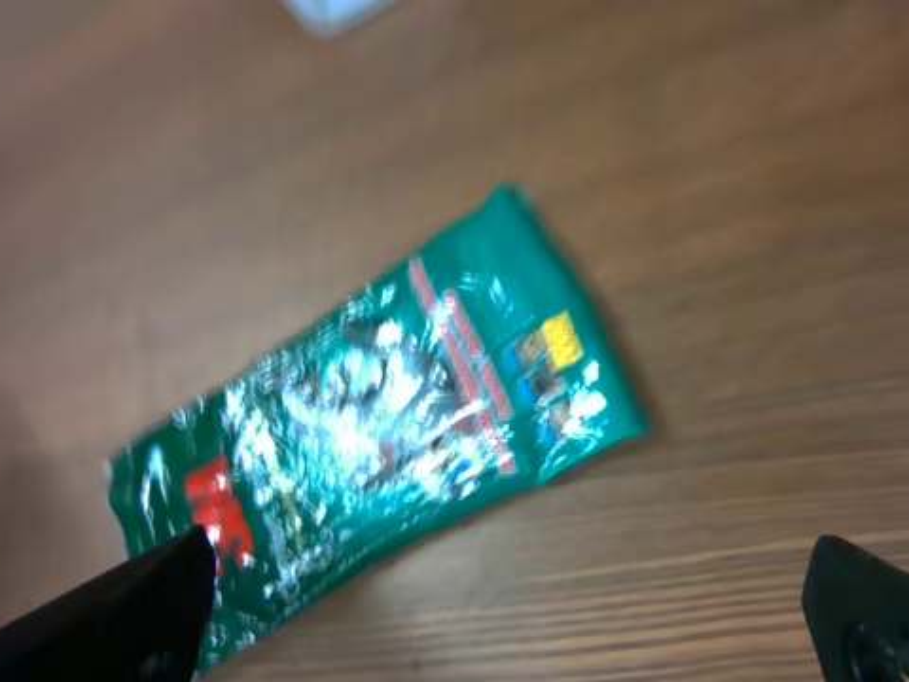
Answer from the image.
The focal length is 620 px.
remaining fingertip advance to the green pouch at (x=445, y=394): 17.3 cm
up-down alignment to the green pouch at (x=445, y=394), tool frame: Down by 6.8 cm
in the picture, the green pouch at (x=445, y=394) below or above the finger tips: Above
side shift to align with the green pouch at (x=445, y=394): Left by 3.0 cm
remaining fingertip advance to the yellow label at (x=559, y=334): 16.9 cm
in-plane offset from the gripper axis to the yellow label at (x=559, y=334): Right by 2.1 cm, down by 3.6 cm
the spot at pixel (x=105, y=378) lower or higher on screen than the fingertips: Higher
